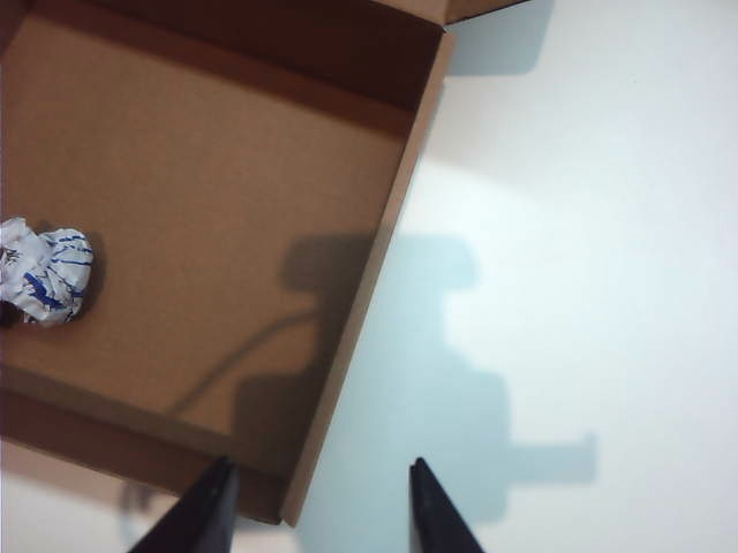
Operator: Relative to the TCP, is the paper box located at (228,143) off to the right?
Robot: no
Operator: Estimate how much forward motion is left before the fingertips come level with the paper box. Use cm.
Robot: 18.0
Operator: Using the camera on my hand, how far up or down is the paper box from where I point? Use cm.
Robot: up by 0.5
